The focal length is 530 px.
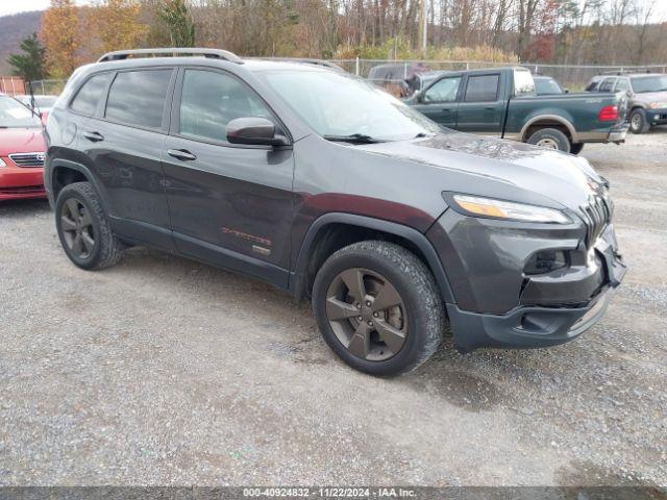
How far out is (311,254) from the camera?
3.16m

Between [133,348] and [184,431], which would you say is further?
[133,348]

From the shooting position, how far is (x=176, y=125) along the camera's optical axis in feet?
12.4

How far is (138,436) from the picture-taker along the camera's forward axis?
2.57 metres

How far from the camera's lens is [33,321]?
3.77 m

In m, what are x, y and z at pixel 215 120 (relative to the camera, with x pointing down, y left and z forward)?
(-0.87, 0.80, 3.57)

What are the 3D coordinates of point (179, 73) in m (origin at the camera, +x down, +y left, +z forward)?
(-1.27, 1.10, 3.81)

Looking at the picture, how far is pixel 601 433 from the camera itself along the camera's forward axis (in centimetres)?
262

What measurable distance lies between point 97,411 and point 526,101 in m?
8.92

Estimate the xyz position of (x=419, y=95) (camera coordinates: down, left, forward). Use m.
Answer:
(-3.10, -1.72, 10.63)

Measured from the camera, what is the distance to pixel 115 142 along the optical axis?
4125 mm

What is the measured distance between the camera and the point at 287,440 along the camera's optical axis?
2.55 m

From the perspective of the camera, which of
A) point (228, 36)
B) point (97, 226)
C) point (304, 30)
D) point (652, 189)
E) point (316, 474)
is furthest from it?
point (304, 30)

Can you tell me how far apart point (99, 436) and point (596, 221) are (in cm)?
272

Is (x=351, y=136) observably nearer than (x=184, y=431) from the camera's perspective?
No

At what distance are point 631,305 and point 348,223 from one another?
2.51 metres

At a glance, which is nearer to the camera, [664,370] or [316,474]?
[316,474]

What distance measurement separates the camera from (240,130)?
9.93 feet

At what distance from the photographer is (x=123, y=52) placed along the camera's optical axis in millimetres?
4547

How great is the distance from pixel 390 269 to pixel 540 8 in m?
45.3

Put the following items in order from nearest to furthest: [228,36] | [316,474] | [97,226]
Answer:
1. [316,474]
2. [97,226]
3. [228,36]

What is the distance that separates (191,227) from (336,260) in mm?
1282

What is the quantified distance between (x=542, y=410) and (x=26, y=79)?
50.6 metres
